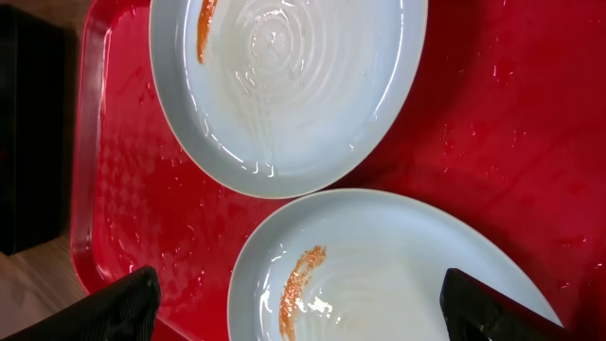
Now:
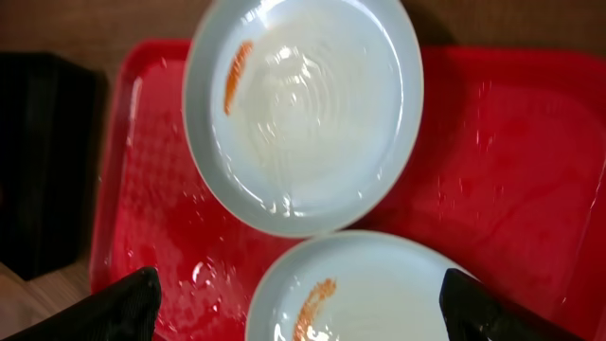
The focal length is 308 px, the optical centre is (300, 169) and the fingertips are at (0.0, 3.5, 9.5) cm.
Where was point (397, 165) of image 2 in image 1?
[393, 109]
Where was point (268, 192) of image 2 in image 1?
[249, 151]
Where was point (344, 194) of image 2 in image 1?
[333, 148]
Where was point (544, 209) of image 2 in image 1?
[578, 156]
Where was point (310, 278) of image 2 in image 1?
[296, 245]
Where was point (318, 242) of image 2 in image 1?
[305, 203]
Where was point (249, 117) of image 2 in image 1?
[225, 65]
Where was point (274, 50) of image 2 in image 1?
out of view
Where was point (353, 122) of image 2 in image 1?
[343, 61]
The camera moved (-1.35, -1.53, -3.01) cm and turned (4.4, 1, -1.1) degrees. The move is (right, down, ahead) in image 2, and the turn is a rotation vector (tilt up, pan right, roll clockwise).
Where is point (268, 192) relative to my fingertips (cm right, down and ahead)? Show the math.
In image 1: (249, 151)
Lens distortion: small
Without the rotation = (249, 151) rotated by (-4.4, -1, 1.1) degrees = (244, 174)
Parallax in x = 244 - 268 = -24 px
Pixels from centre = 244 - 300 = -56 px
Depth = (focal length × move right - pixels from centre × move ahead) / parallax = (308 × (-1.35) - (-56) × (-3.01)) / (-24) = (-415.8 - 168.56) / (-24) = -584.36 / (-24) = 24.3 cm
Right of the camera = (x - centre x) × depth / focal length = (268 - 300) × 24.3 / 308 = -2.5 cm
Down from the camera = (y - centre y) × depth / focal length = (192 - 169) × 24.3 / 308 = 1.8 cm
Offset = (right, down, depth) - fingertips = (-2.5, 1.8, 24.3) - (0.0, 3.5, 9.5) = (-2.5, -1.7, 14.8) cm
Between the fingers? no
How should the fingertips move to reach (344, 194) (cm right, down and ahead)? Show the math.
In image 1: (333, 148)
Lens distortion: small
Without the rotation = (333, 148) rotated by (-4.4, -1, 1.1) degrees = (328, 172)
Parallax in y = 172 - 194 = -22 px
Pixels from centre = 172 - 169 = 3 px
Depth = (focal length × move down - pixels from centre × move ahead) / parallax = (308 × (-1.53) - 3 × (-3.01)) / (-22) = (-471.24 - (-9.03)) / (-22) = -462.21 / (-22) = 21.0 cm
Right of the camera = (x - centre x) × depth / focal length = (344 - 300) × 21.0 / 308 = 3.0 cm
Down from the camera = (y - centre y) × depth / focal length = (194 - 169) × 21.0 / 308 = 1.7 cm
Offset = (right, down, depth) - fingertips = (3.0, 1.7, 21.0) - (0.0, 3.5, 9.5) = (3.0, -1.8, 11.5) cm
Between the fingers? no
